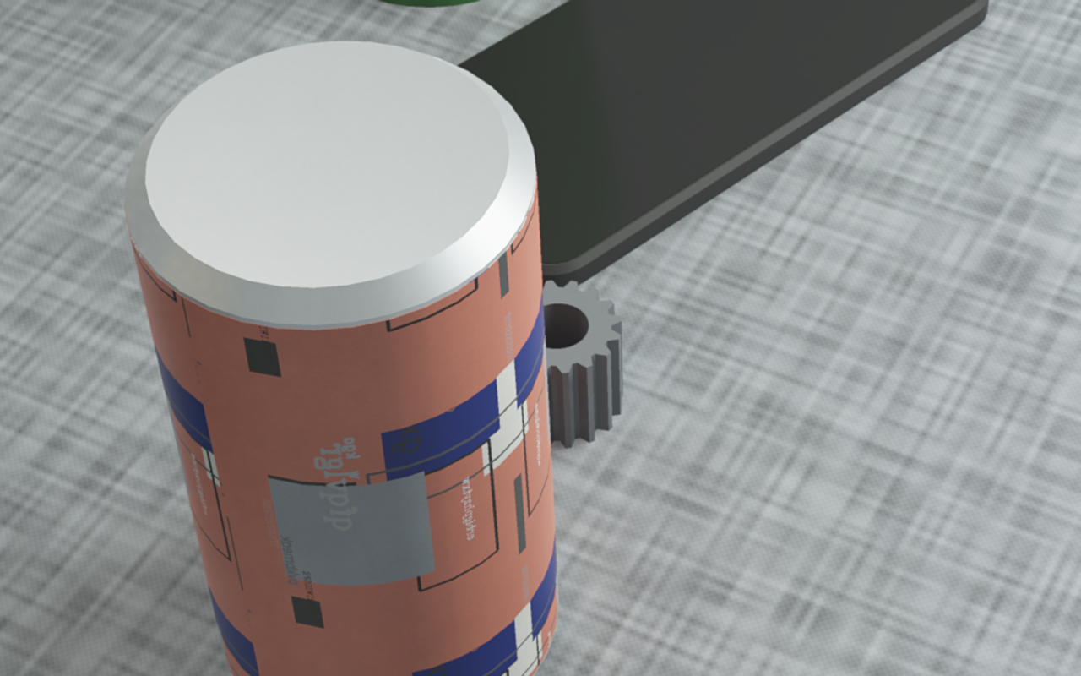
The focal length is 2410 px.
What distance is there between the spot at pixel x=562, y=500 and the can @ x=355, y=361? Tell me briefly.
About 129 mm, straight-line.
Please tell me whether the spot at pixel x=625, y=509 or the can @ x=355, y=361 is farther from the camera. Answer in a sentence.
I think the spot at pixel x=625, y=509.
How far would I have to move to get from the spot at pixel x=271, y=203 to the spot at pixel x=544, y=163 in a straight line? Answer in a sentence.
It's about 179 mm.
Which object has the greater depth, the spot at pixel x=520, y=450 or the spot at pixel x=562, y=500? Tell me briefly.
The spot at pixel x=562, y=500.
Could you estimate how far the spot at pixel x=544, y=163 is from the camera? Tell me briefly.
Looks like 549 mm.
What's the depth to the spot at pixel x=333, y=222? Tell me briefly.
Roughly 373 mm from the viewpoint.
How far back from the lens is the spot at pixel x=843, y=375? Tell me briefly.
About 512 mm.
